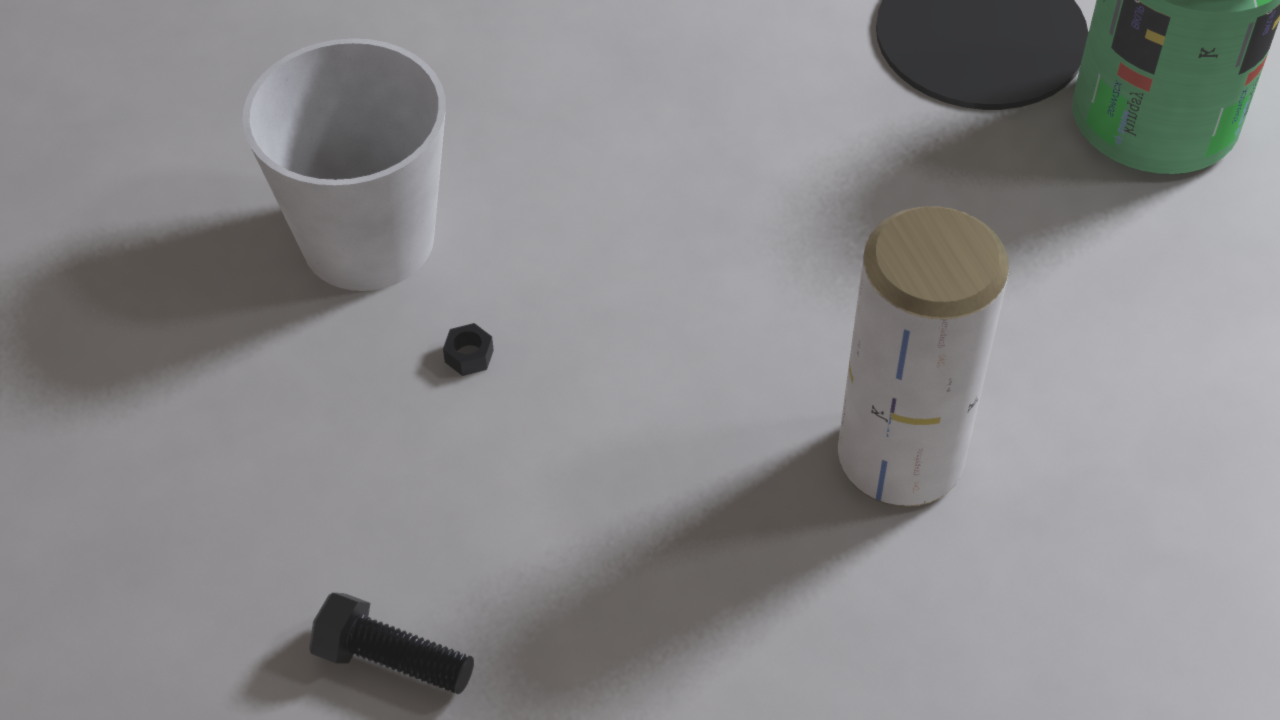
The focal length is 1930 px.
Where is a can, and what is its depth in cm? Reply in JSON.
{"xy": [919, 352], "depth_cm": 71.1}
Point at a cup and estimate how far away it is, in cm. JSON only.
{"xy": [350, 136], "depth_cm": 87.8}
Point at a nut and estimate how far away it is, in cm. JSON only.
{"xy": [467, 339], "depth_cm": 84.7}
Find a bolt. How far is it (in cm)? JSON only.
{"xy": [384, 644], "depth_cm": 74.2}
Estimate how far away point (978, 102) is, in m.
0.93
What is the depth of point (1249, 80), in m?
0.86
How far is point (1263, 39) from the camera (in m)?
0.84
